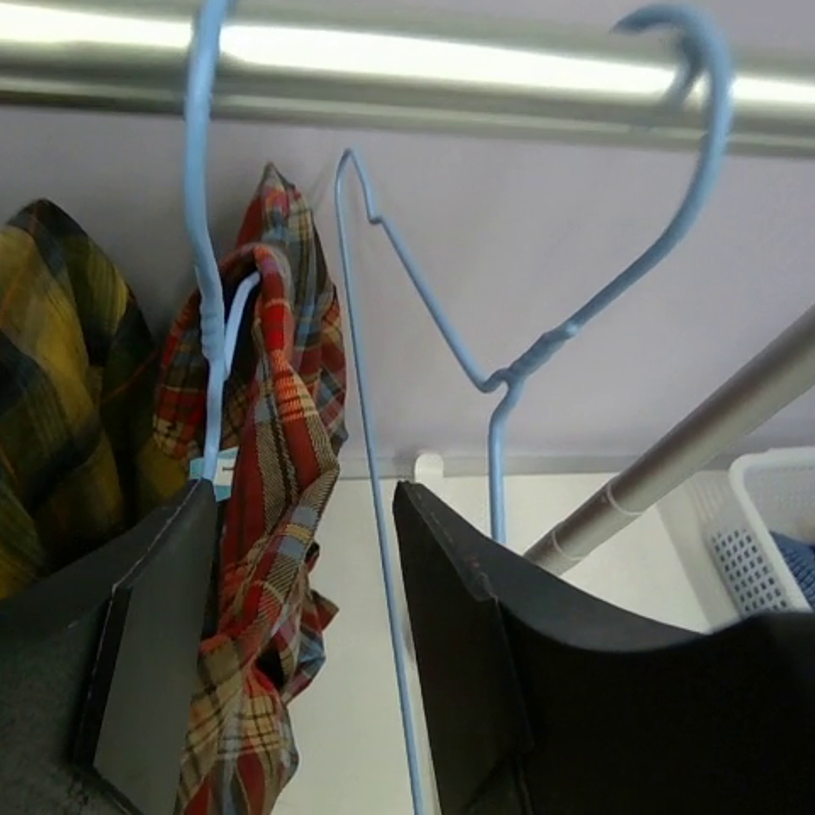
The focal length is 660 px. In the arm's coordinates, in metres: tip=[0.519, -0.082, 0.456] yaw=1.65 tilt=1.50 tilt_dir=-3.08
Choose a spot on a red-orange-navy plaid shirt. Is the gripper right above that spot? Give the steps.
Red-orange-navy plaid shirt: at (253, 603)
Spot straight below the gripper: (280, 565)
Gap right in the picture: about -0.007 m
Gap up in the picture: about -0.011 m
Picture right, in the arm's axes = (cos(yaw), sin(yaw)) = (cos(1.65), sin(1.65)) = (-0.079, 0.997)
Picture up, in the arm's axes = (-sin(yaw), cos(yaw)) = (-0.997, -0.079)
Move = gap right * picture right + gap up * picture up = -0.007 * (-0.079, 0.997) + (-0.011) * (-0.997, -0.079) = (0.012, -0.006) m
Target = tip + move = (0.519, -0.082) + (0.012, -0.006) = (0.531, -0.088) m
Length of the move = sqrt(0.012^2 + (-0.006)^2) = 0.013 m
Lined up (within 0.02 m)? 0.013 < 0.02, so yes
